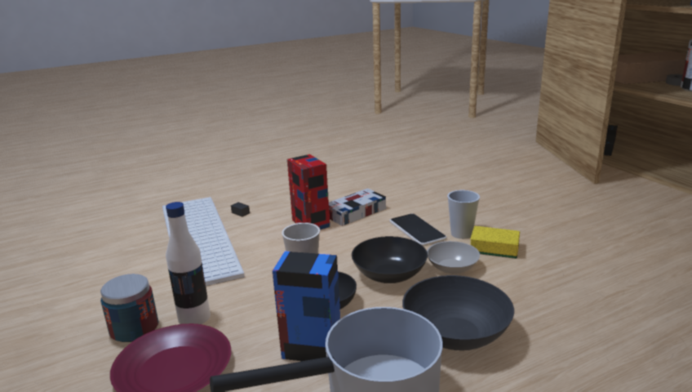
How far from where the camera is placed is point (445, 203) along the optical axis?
1479 mm

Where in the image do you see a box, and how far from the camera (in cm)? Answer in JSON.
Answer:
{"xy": [308, 190], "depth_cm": 131.3}

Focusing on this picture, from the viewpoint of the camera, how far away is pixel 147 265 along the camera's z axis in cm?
124.2

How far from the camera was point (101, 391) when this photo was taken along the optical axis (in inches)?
34.87

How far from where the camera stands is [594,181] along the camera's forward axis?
5.089ft

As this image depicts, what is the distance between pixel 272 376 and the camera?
74.9 centimetres

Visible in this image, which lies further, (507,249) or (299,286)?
(507,249)

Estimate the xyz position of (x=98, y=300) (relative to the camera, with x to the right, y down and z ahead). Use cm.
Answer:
(-49.3, 20.9, 112.1)

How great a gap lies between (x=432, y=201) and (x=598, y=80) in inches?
21.31

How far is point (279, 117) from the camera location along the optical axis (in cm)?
231.8

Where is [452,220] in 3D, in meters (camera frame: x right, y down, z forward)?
(0.244, 0.055, 1.289)

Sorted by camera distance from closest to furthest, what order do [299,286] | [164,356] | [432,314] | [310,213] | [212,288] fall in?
[299,286] → [164,356] → [432,314] → [212,288] → [310,213]

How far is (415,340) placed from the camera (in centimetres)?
89.7

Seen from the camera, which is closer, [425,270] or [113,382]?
[113,382]

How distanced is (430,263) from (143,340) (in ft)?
1.931

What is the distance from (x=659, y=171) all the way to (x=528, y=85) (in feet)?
3.801

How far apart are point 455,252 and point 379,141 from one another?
82.9 centimetres

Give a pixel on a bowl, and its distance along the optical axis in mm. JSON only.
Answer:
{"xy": [453, 256], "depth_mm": 1212}

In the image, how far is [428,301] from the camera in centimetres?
103.1
